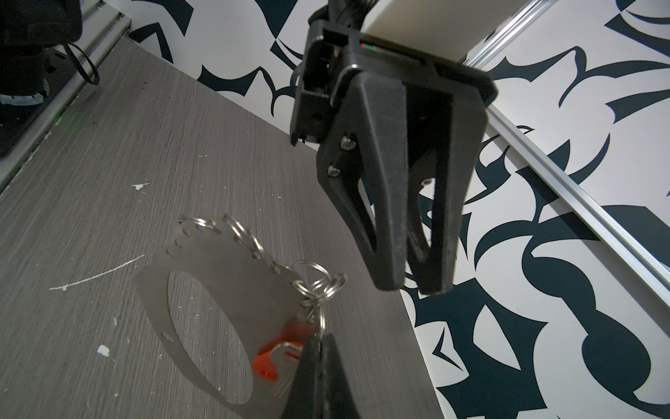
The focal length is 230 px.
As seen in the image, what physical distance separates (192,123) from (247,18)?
272 millimetres

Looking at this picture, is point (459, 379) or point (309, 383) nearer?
point (309, 383)

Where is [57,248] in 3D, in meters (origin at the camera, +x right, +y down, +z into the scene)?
(-0.265, 0.034, 0.237)

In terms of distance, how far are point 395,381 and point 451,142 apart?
0.495 m

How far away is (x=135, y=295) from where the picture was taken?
258mm

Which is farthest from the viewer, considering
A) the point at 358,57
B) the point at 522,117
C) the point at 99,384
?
the point at 522,117

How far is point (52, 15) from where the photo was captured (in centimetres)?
22.5

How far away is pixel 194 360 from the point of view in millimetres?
263

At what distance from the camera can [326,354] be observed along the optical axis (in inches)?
3.15

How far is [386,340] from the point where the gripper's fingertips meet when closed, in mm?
471

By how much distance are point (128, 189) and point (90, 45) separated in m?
0.275

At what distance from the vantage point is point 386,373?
0.446 meters

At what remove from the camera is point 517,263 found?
1.646 ft

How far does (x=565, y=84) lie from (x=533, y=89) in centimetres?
5.5

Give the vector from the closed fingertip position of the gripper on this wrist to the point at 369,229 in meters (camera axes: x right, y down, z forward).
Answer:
(0.025, -0.042, 0.021)

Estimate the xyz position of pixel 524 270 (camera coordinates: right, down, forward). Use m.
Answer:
(0.430, 0.114, 0.491)

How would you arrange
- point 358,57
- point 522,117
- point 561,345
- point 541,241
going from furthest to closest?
point 522,117 > point 541,241 > point 561,345 > point 358,57

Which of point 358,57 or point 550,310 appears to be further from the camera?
point 550,310

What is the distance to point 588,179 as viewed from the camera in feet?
1.480

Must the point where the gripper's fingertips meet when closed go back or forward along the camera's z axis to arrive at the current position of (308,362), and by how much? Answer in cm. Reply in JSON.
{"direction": "back", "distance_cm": 1.7}

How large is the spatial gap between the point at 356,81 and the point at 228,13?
587 mm

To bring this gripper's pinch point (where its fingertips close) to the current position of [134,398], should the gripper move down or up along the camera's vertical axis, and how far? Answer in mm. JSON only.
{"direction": "down", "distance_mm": 112}

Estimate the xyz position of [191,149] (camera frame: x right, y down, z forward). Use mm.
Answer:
(-228, -104, 416)

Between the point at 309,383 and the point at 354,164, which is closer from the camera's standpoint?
the point at 309,383

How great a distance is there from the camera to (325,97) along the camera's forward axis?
0.375 ft

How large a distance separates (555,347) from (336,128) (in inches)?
23.40

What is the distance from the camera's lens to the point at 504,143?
57.7cm
